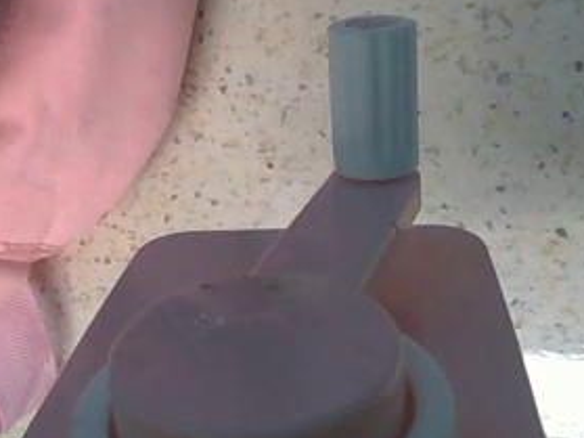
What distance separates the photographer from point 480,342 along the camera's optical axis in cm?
9.0

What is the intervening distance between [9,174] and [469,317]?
0.160m

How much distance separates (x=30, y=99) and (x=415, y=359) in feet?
0.527

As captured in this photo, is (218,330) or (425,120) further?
(425,120)

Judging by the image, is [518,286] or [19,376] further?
[19,376]

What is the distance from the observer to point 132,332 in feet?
0.235

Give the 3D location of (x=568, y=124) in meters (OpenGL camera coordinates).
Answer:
(0.065, 0.022, -0.195)

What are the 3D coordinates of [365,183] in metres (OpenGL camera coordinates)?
(0.009, 0.005, -0.106)

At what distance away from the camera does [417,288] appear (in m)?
0.103

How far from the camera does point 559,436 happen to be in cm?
21.5

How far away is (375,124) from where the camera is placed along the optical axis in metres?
0.101

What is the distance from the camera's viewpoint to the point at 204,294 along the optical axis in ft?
0.249

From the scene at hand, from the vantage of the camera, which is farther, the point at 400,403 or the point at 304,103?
the point at 304,103

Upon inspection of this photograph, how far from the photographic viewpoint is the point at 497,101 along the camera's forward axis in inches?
7.98

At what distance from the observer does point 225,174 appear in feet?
0.827

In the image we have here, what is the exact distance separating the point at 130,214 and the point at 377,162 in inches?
7.31

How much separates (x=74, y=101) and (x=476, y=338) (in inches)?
5.95

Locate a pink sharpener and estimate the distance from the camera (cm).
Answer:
[260,399], 6.3 cm
